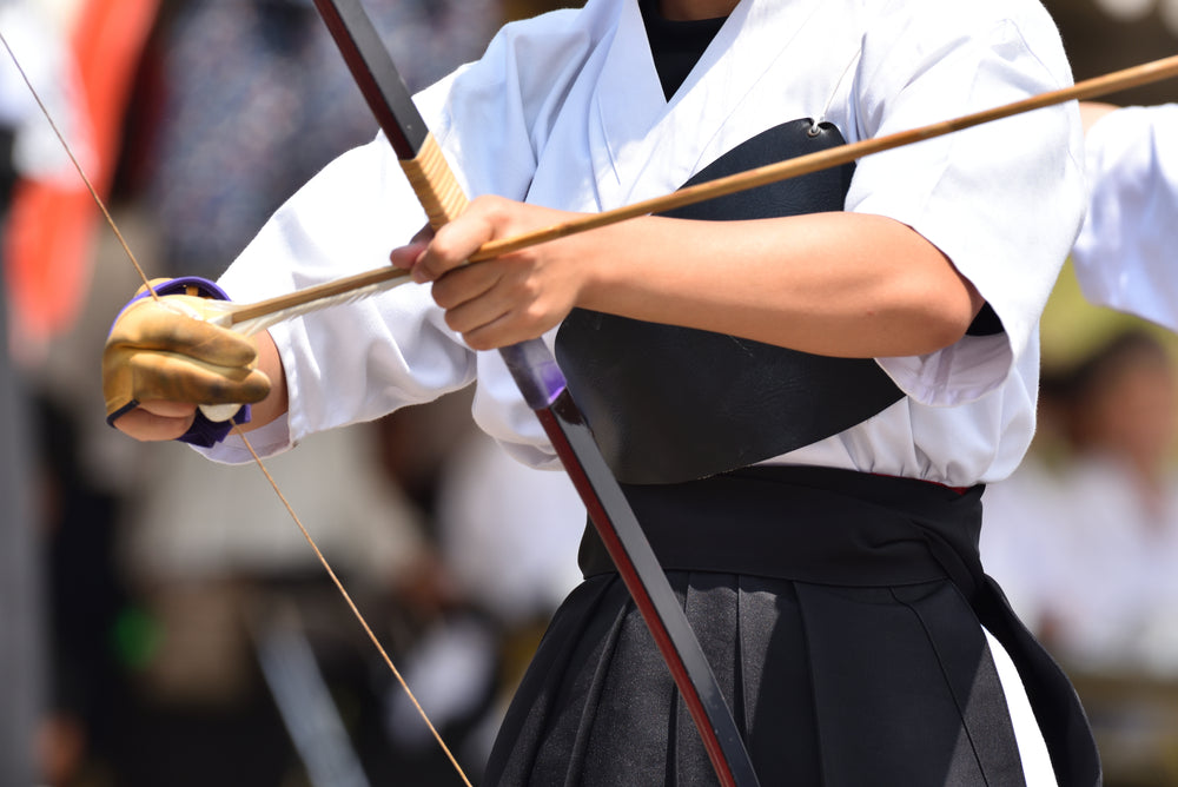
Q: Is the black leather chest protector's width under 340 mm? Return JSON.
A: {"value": true}
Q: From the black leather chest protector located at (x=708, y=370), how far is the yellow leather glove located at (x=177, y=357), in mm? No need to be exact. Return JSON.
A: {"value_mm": 311}
